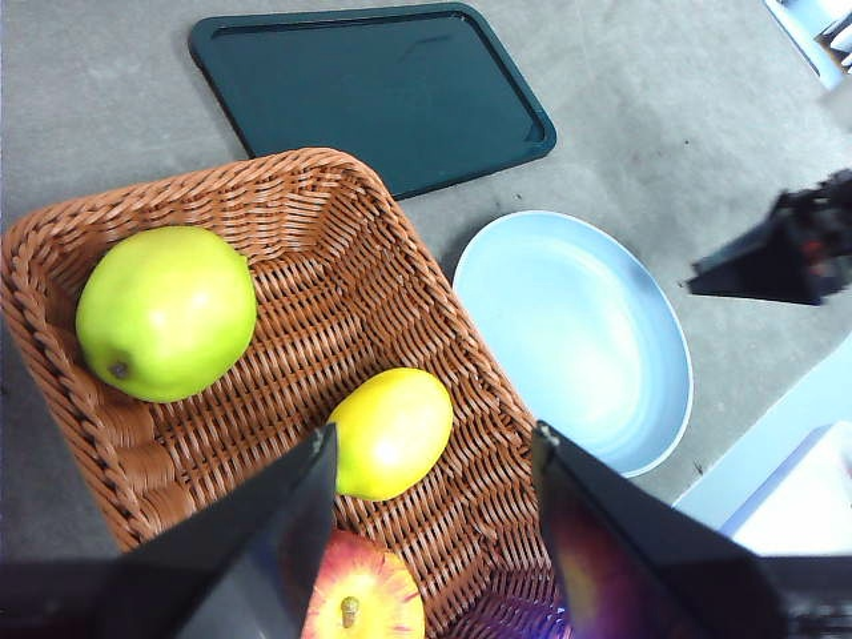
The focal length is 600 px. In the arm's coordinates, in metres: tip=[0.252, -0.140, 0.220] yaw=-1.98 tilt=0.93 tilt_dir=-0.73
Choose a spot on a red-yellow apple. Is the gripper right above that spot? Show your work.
Red-yellow apple: at (364, 599)
Spot straight below the gripper: (273, 565)
Error right in the image ~ 0.025 m
Error up in the image ~ -0.021 m
Image right, in the arm's axes = (cos(yaw), sin(yaw)) = (cos(-1.98), sin(-1.98)) = (-0.398, -0.917)
Image up, in the arm's axes = (-sin(yaw), cos(yaw)) = (0.917, -0.398)
Move = error right * image right + error up * image up = 0.025 * (-0.398, -0.917) + (-0.021) * (0.917, -0.398) = (-0.029, -0.015) m
Target = tip + move = (0.252, -0.140) + (-0.029, -0.015) = (0.223, -0.155) m
Distance to move = sqrt((-0.029)**2 + (-0.015)**2) = 0.033 m
Lined up (within 0.02 m)? 0.033 >= 0.02, so no
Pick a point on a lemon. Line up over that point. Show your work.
Lemon: at (389, 433)
Spot straight below the gripper: (273, 565)
Error right in the image ~ 0.036 m
Error up in the image ~ 0.050 m
Image right, in the arm's axes = (cos(yaw), sin(yaw)) = (cos(-1.98), sin(-1.98)) = (-0.398, -0.917)
Image up, in the arm's axes = (-sin(yaw), cos(yaw)) = (0.917, -0.398)
Move = error right * image right + error up * image up = 0.036 * (-0.398, -0.917) + 0.050 * (0.917, -0.398) = (0.032, -0.053) m
Target = tip + move = (0.252, -0.140) + (0.032, -0.053) = (0.284, -0.193) m
Distance to move = sqrt(0.032**2 + (-0.053)**2) = 0.062 m
Already lined up (within 0.02 m)? 0.062 >= 0.02, so no
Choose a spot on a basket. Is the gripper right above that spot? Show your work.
Basket: at (441, 321)
Spot straight below the gripper: (273, 565)
Error right in the image ~ 0.068 m
Error up in the image ~ 0.123 m
Image right, in the arm's axes = (cos(yaw), sin(yaw)) = (cos(-1.98), sin(-1.98)) = (-0.398, -0.917)
Image up, in the arm's axes = (-sin(yaw), cos(yaw)) = (0.917, -0.398)
Move = error right * image right + error up * image up = 0.068 * (-0.398, -0.917) + 0.123 * (0.917, -0.398) = (0.086, -0.111) m
Target = tip + move = (0.252, -0.140) + (0.086, -0.111) = (0.338, -0.251) m
Distance to move = sqrt(0.086**2 + (-0.111)**2) = 0.140 m
Lined up (within 0.02 m)? 0.140 >= 0.02, so no
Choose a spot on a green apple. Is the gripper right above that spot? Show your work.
Green apple: at (165, 312)
Spot straight below the gripper: (273, 565)
Error right in the image ~ -0.068 m
Error up in the image ~ 0.084 m
Image right, in the arm's axes = (cos(yaw), sin(yaw)) = (cos(-1.98), sin(-1.98)) = (-0.398, -0.917)
Image up, in the arm's axes = (-sin(yaw), cos(yaw)) = (0.917, -0.398)
Move = error right * image right + error up * image up = -0.068 * (-0.398, -0.917) + 0.084 * (0.917, -0.398) = (0.104, 0.029) m
Target = tip + move = (0.252, -0.140) + (0.104, 0.029) = (0.356, -0.111) m
Distance to move = sqrt(0.104**2 + 0.029**2) = 0.108 m
Lined up (within 0.02 m)? 0.108 >= 0.02, so no
